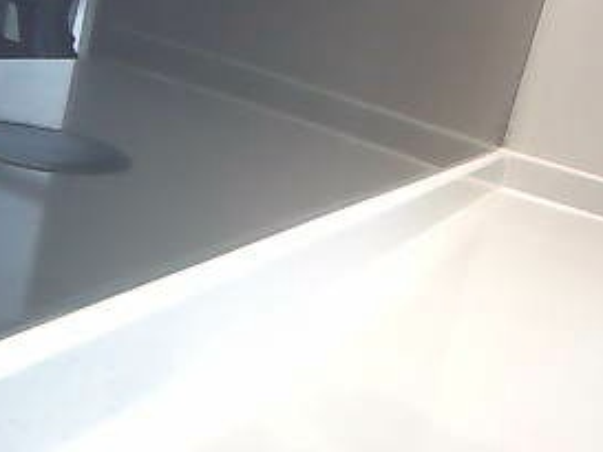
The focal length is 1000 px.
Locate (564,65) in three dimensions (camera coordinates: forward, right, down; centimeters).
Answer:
(124.4, 33.0, -20.3)

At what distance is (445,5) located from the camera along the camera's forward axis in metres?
0.837

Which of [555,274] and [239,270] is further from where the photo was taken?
[555,274]

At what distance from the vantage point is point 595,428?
1.907 feet

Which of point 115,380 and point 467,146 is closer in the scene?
point 115,380

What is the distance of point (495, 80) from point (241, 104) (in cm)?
64.1

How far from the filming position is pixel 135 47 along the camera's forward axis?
0.423 m

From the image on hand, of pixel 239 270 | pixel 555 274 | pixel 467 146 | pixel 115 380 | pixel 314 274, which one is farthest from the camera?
pixel 467 146

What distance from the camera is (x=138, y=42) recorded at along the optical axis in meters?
0.424

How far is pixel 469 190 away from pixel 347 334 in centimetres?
49.8

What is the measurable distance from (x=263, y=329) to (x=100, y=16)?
0.843 ft

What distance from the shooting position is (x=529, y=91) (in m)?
1.264

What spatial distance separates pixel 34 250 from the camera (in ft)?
1.300

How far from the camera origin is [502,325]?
2.419 ft

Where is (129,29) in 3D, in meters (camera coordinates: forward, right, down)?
(0.414, -0.067, -0.078)

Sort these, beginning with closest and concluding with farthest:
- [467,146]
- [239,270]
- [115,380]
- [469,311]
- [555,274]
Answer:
[115,380] → [239,270] → [469,311] → [555,274] → [467,146]

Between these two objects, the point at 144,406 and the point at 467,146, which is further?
the point at 467,146

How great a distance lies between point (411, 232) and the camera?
3.001 ft

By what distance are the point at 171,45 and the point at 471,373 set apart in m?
0.297

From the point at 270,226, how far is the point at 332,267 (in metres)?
0.100

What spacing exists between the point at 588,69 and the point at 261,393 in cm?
84.8

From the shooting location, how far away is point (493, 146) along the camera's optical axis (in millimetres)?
1216

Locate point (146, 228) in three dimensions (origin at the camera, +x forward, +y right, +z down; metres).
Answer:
(0.473, -0.070, 0.001)
